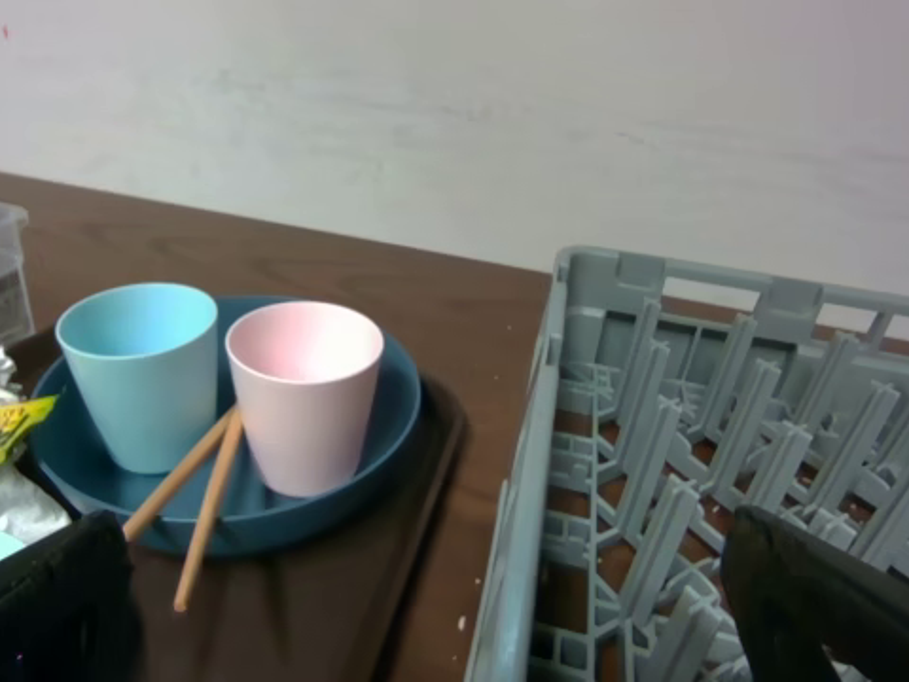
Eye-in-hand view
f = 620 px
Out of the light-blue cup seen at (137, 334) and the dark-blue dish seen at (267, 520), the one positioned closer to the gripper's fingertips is the dark-blue dish.
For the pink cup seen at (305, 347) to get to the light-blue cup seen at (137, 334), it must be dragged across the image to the left.
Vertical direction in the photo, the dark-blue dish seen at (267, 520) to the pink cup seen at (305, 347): up.
